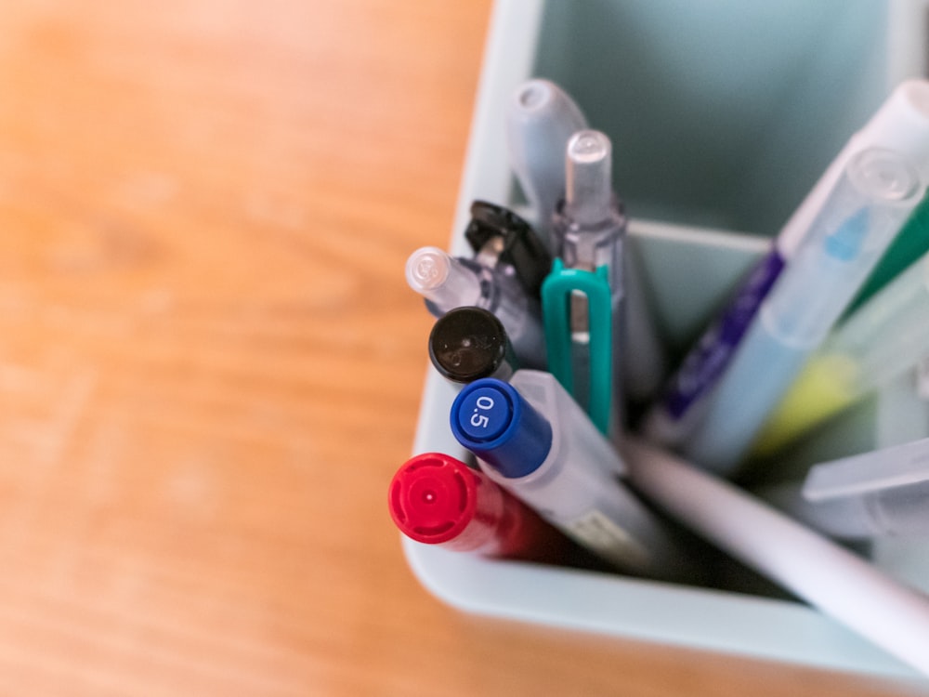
Please work out how wide the gray pen at pixel 542,146 is. Measure in mm.
11 mm
What's the actual width across the pen pocket clip at pixel 595,329? Measure in mm.
9 mm
Not the length, the width: how wide is the blue pen barrel at pixel 565,470? Measure in mm.
13 mm
Would you say the red pen cap at pixel 466,512 is wider than 20 mm?
no
Depth reading at the red pen cap at pixel 466,512? Measure in mm.
133 mm
